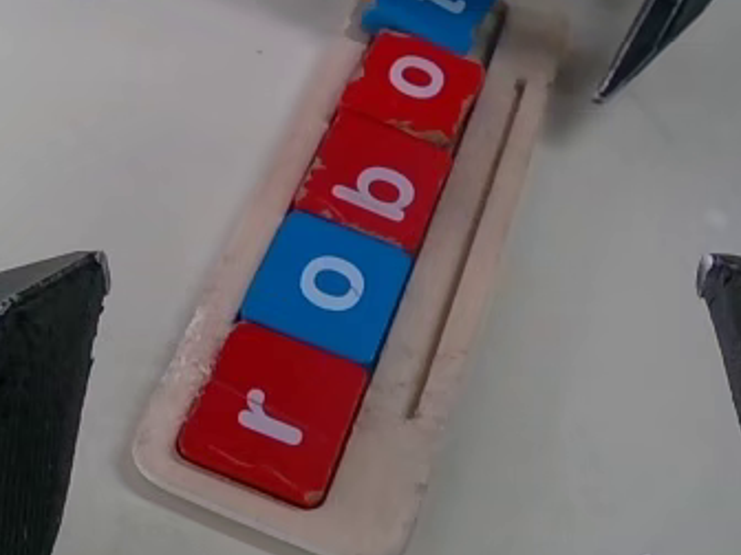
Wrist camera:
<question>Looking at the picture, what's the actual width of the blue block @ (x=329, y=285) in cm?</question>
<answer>3.2 cm</answer>
